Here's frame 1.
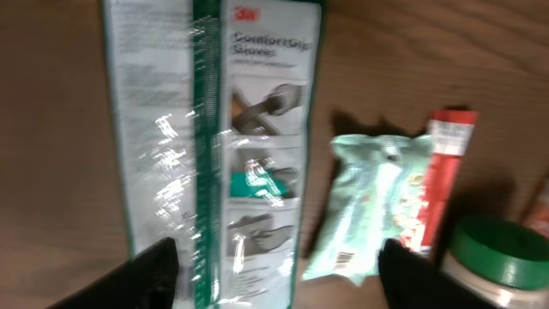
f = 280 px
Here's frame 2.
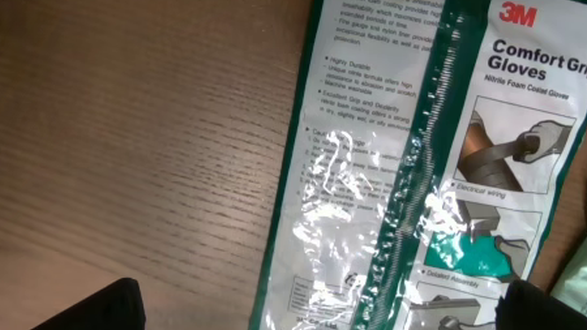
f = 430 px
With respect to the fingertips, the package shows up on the right side of the frame.
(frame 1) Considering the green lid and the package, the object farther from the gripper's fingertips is the green lid.
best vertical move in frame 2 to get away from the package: down
